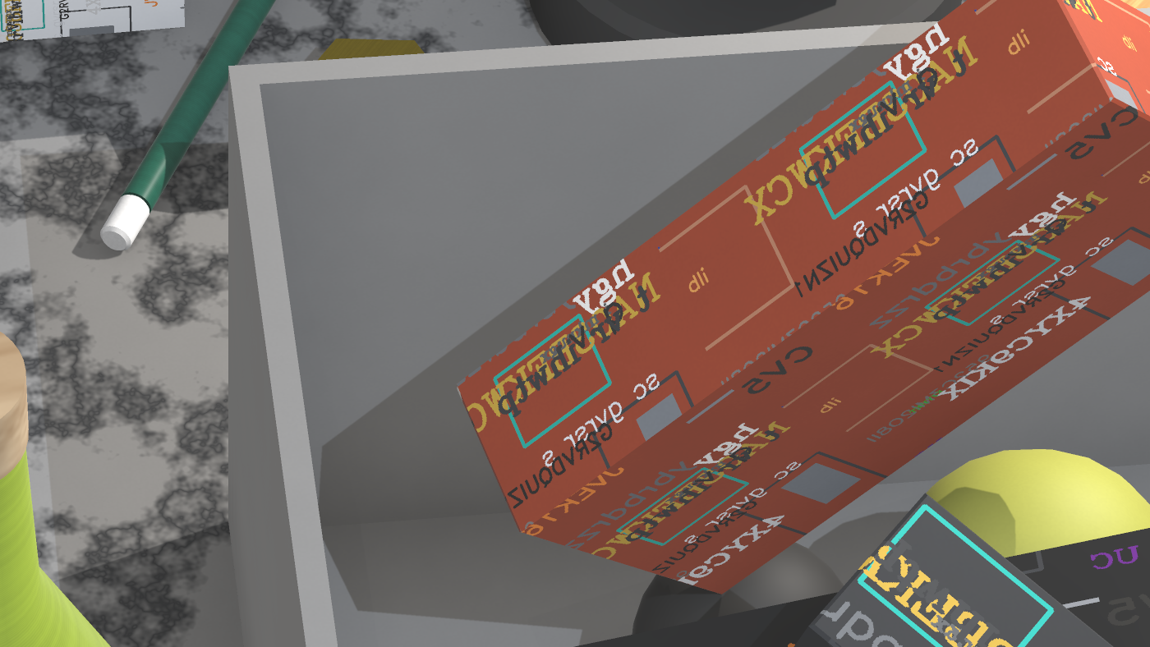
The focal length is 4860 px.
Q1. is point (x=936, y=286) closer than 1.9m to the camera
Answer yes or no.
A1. Yes

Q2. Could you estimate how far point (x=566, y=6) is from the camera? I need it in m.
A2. 1.38m

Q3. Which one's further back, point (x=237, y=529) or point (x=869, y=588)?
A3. Point (x=237, y=529)

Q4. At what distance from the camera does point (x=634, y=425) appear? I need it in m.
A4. 1.10m

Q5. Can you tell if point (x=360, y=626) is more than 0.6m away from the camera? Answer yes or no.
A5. Yes

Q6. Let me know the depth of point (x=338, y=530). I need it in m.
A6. 1.28m

